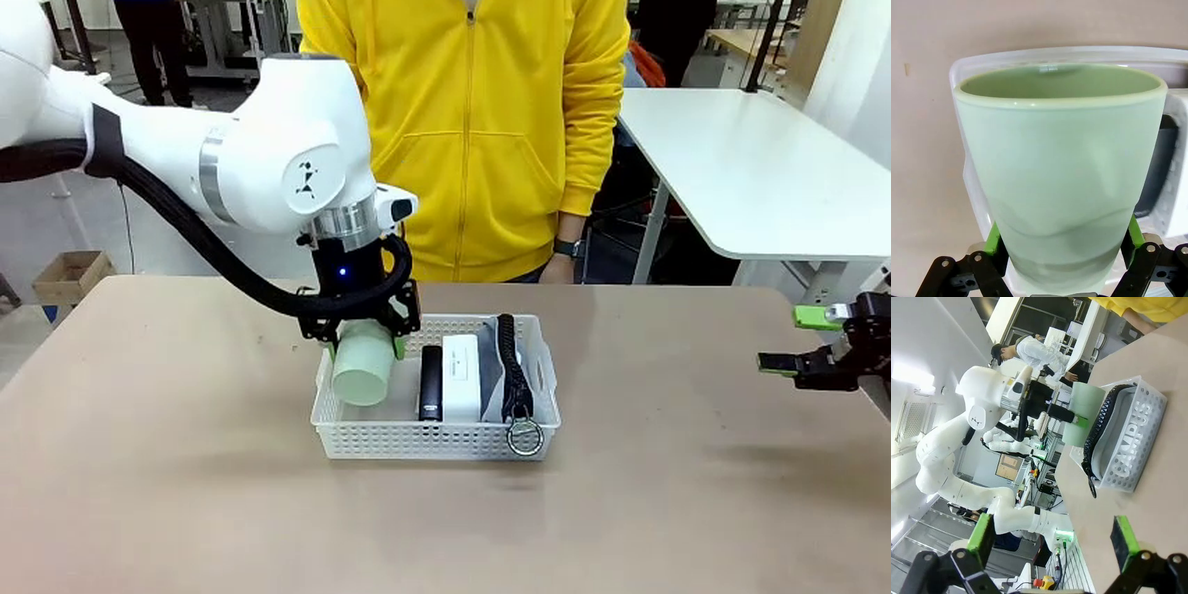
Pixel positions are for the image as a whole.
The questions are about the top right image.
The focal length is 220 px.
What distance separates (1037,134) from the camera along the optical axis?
6.0 cm

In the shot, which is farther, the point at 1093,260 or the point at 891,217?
the point at 891,217

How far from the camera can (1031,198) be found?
0.074 meters

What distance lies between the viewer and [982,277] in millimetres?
81

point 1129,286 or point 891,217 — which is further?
point 891,217

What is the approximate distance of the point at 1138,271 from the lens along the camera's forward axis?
78 mm

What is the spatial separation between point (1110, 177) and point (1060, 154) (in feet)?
0.065

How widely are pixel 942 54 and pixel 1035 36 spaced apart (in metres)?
0.087

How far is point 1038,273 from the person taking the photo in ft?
0.334

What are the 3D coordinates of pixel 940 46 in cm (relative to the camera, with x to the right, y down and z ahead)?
(-9.2, -9.4, 17.9)

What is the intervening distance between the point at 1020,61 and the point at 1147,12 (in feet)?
0.434

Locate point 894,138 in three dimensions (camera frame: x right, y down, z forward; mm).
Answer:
(-158, -11, 210)

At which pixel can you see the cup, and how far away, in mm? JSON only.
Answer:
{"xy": [1058, 179], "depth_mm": 68}

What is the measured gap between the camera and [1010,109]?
0.190ft

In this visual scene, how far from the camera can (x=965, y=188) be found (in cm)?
23.5

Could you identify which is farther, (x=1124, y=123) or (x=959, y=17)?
(x=959, y=17)

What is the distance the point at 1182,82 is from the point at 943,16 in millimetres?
244

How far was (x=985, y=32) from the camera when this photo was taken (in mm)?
177
